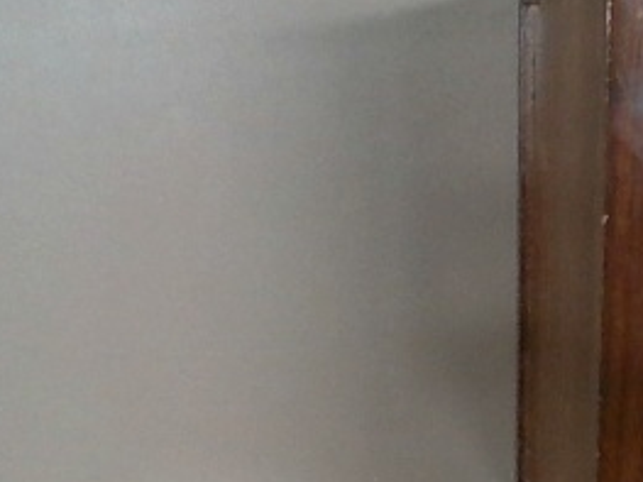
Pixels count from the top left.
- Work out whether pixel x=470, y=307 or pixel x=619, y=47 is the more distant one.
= pixel x=470, y=307
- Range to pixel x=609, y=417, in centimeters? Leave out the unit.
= 41.5
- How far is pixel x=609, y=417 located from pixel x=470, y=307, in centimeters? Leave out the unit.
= 21.2
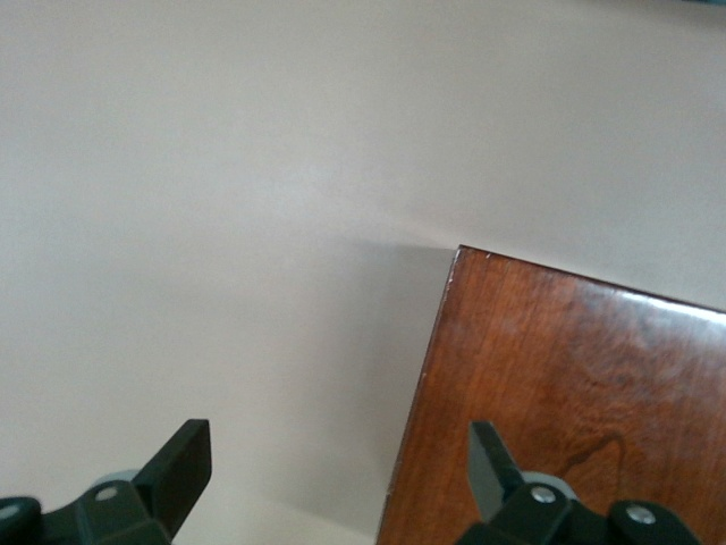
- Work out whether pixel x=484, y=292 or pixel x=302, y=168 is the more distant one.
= pixel x=302, y=168
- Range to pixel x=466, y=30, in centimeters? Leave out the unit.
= 55.3
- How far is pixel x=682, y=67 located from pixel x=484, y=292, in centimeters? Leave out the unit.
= 40.7
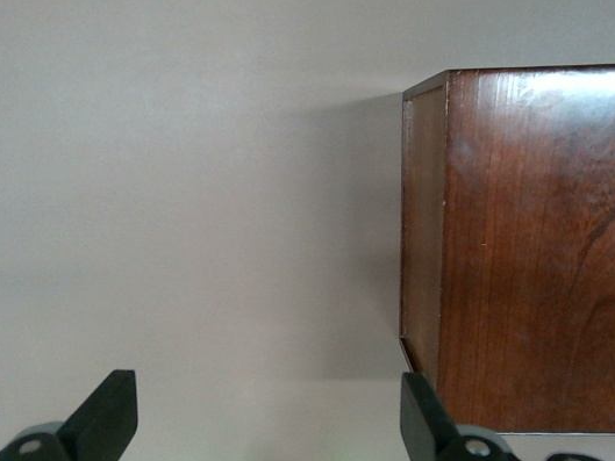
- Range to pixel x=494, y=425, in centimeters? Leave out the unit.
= 44.2
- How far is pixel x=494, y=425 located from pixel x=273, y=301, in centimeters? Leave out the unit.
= 31.9
